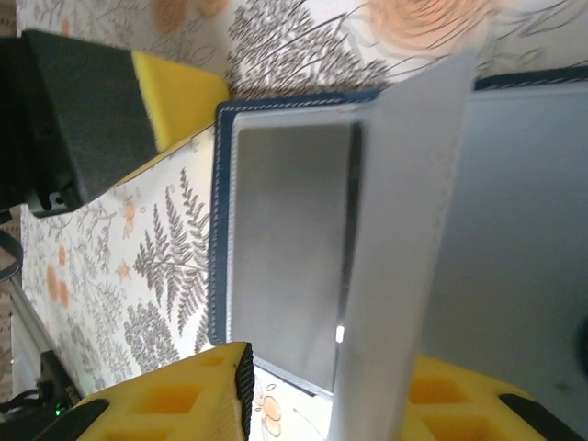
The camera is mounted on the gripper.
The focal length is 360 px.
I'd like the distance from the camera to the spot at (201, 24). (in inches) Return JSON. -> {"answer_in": 6.6}
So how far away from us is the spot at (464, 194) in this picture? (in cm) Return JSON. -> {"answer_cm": 9.5}
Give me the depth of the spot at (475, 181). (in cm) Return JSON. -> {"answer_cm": 9.3}
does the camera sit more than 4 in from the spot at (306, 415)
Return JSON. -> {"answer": true}
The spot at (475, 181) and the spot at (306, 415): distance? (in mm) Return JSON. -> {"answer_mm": 107}
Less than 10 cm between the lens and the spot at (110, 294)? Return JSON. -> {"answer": false}
